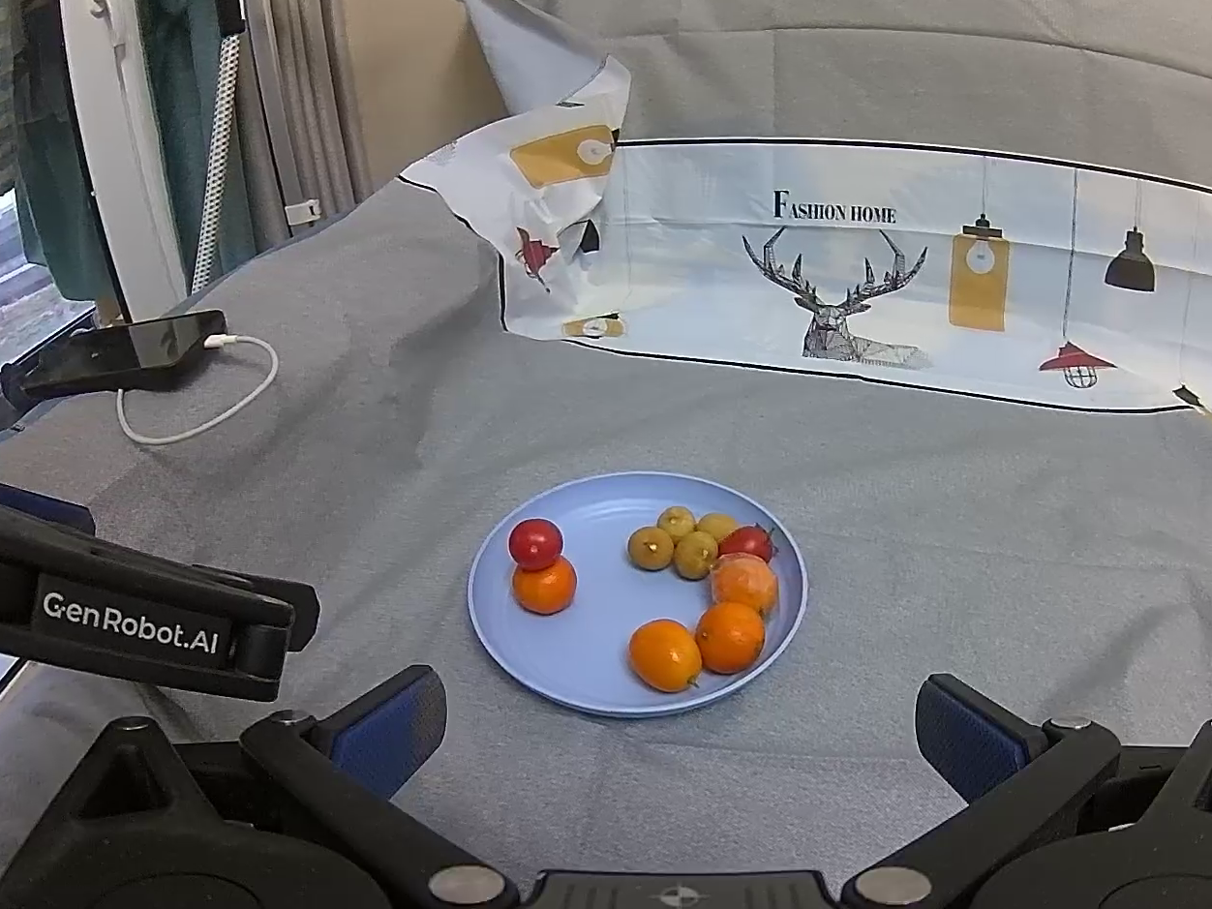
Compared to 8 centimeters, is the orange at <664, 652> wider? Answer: no
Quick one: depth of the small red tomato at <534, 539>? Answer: I'd estimate 39.3 centimeters.
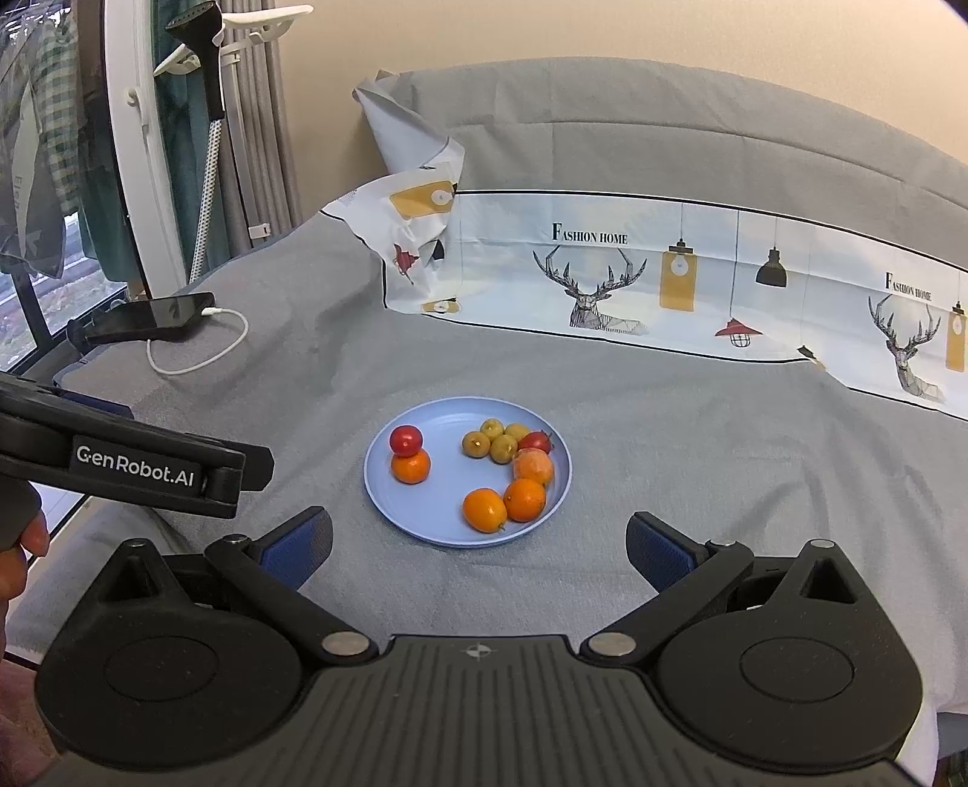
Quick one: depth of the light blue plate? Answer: I'd estimate 40.2 centimeters.
